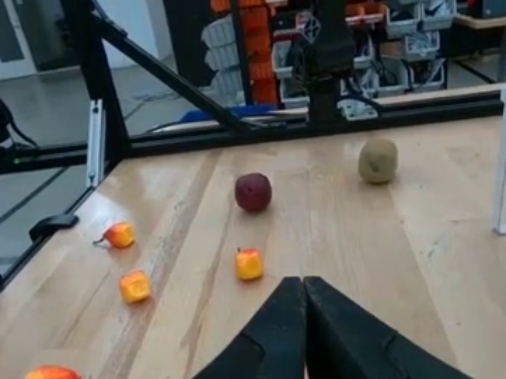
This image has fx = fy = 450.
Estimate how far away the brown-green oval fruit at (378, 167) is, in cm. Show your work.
True span ≈ 5.5 cm
Edges: (378, 138), (378, 183)
Span in the image = 183 − 138 = 45 px
Depth = focal length × true span / span in the image = 450 × 5.5 / 45 = 55.0 cm
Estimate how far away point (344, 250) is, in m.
0.44
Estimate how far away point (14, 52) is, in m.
5.31
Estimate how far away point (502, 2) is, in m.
2.05
